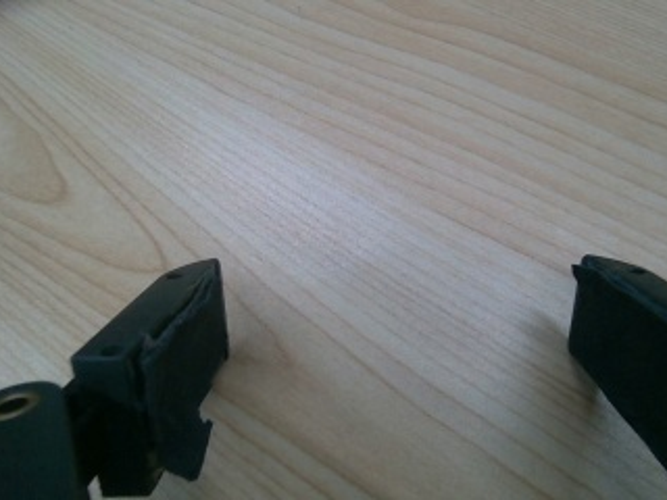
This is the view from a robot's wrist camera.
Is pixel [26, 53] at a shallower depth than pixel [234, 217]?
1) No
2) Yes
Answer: 1)
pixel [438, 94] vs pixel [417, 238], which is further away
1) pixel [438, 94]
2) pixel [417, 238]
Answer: 1)
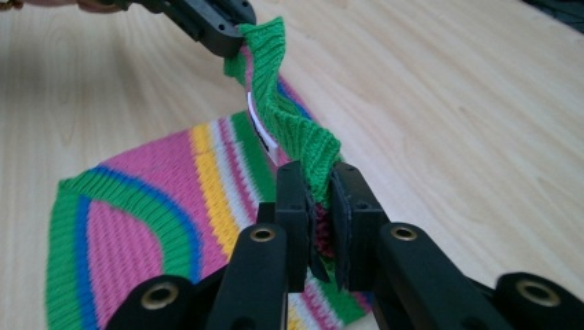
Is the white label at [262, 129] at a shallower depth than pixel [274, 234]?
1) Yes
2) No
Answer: 2)
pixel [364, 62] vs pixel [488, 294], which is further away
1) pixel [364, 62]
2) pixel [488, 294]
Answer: 1)
